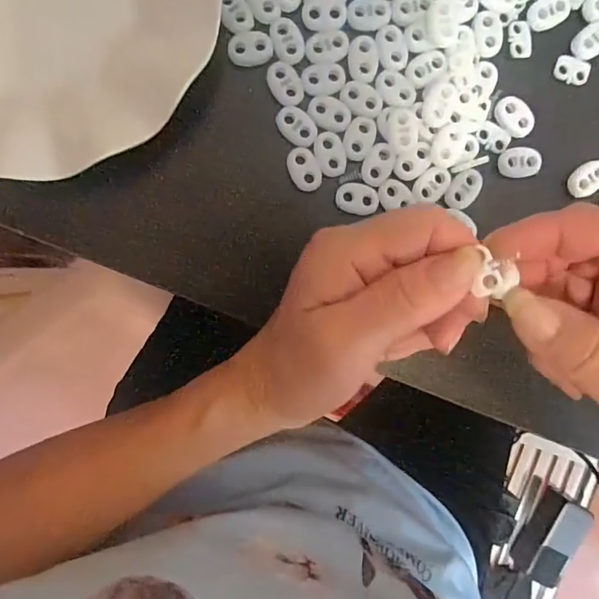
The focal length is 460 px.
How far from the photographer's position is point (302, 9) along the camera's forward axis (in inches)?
9.06

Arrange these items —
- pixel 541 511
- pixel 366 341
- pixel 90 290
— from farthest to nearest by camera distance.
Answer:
pixel 90 290 > pixel 541 511 > pixel 366 341

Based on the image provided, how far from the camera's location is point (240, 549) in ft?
0.735

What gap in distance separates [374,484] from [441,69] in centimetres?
26.6

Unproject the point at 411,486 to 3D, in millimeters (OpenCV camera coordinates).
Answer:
(94, 156, 384)

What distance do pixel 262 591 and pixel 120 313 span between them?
0.875m

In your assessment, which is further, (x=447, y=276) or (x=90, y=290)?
(x=90, y=290)

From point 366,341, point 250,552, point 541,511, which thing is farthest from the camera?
point 541,511

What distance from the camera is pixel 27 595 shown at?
0.178m

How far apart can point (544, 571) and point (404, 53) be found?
0.762 meters

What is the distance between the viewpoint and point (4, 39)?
0.756ft

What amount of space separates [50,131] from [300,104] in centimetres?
12.0

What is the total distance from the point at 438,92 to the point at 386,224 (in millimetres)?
103

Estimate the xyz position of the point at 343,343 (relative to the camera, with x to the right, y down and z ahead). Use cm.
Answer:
(1.5, 1.5, 16.0)

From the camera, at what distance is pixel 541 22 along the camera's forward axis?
240 millimetres

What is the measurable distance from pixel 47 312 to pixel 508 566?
896mm

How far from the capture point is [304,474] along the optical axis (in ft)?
1.006

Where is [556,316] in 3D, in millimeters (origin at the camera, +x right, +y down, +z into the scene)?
(93, 6, 166)

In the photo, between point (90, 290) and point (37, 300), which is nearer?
point (37, 300)

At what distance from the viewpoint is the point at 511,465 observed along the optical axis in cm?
71.1

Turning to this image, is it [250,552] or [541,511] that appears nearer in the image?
[250,552]

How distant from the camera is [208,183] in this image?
234mm

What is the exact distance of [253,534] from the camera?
0.241 m
